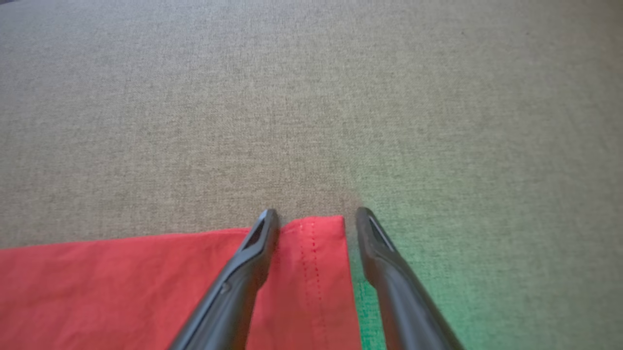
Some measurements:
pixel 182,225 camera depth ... 110 millimeters
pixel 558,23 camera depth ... 128 millimeters
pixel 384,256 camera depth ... 79 millimeters
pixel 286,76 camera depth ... 128 millimeters
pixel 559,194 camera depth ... 102 millimeters
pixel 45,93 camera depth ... 134 millimeters
